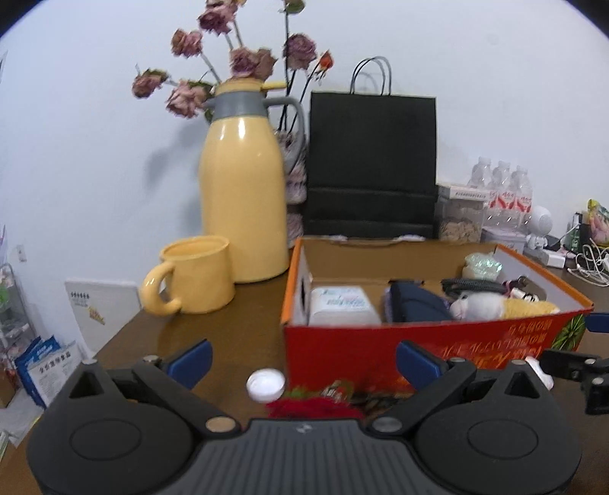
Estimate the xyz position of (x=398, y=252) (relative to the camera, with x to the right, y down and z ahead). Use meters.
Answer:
(0.136, -0.033, 0.398)

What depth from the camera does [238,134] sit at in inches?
14.22

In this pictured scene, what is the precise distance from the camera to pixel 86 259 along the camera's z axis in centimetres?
78.3

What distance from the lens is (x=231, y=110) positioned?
0.357m

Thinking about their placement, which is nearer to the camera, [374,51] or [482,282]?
[482,282]

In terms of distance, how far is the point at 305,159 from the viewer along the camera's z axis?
527mm

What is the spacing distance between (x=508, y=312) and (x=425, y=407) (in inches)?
8.88

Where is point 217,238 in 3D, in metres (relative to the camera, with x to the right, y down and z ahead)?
(-0.124, -0.053, 0.386)

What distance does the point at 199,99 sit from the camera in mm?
389

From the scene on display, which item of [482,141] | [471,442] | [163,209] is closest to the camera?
[471,442]

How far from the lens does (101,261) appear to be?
77.6 cm

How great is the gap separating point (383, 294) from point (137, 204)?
0.705 m

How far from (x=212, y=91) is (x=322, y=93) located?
222mm

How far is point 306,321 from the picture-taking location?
0.904 ft

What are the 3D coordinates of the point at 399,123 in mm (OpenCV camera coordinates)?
(181, -291, 465)

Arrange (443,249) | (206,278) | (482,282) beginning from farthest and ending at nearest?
1. (443,249)
2. (206,278)
3. (482,282)

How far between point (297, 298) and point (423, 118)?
0.444 meters

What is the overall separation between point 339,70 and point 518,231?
58.8 cm

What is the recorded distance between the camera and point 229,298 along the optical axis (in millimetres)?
367

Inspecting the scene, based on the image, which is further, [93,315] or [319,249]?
[93,315]

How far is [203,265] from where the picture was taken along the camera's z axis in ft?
1.057

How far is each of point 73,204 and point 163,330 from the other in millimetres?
813

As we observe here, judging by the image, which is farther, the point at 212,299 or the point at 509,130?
the point at 509,130
